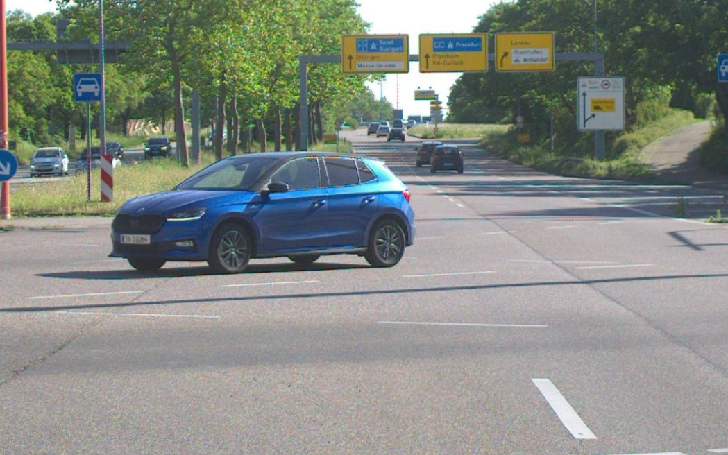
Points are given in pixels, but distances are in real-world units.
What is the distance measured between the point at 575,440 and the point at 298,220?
16149 millimetres

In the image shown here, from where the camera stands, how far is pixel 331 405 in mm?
14163

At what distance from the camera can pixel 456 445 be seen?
12.3 metres

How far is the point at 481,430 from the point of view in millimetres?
13014

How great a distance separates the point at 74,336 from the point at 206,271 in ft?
30.4

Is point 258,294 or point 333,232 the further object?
point 333,232

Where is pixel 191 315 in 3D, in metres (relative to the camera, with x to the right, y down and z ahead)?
(-1.53, 0.77, 21.10)

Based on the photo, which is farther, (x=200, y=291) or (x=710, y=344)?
(x=200, y=291)

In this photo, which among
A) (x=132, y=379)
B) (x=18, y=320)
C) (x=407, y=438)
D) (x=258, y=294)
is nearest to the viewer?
(x=407, y=438)

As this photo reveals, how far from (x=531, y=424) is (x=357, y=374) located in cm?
288

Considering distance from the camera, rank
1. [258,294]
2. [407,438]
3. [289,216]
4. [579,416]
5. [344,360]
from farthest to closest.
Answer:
[289,216]
[258,294]
[344,360]
[579,416]
[407,438]

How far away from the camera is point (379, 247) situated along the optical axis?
29.3 metres

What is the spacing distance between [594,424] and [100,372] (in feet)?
13.1

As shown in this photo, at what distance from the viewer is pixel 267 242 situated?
28.2m

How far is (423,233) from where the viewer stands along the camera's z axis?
2986 cm

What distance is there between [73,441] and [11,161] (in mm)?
31421

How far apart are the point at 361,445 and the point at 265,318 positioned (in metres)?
8.36

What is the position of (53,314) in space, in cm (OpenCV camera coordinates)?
(-276, 77, 2113)

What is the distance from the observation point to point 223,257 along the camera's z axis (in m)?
28.0

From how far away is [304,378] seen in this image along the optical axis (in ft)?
51.3

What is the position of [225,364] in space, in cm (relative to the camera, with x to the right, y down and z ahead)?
(-97, 95, 1667)

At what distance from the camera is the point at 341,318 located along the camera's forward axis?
67.7 feet
